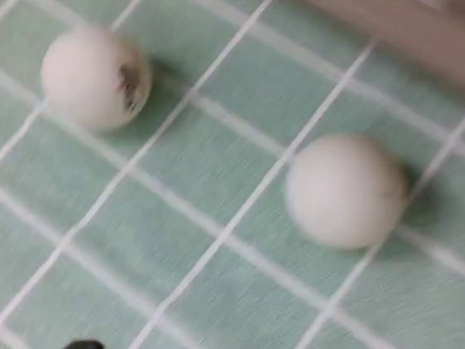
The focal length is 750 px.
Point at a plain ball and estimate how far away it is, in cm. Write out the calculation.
Pixel: (347, 185)
Edge pixels: (285, 192), (407, 192)
Apparent span = 407 - 285 = 122 px
Real span ≈ 4.2 cm
Depth = focal length × real span / apparent span = 750 × 4.2 / 122 = 25.8 cm
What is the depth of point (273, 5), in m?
0.312
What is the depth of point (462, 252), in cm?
26.2
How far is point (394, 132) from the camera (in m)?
0.283
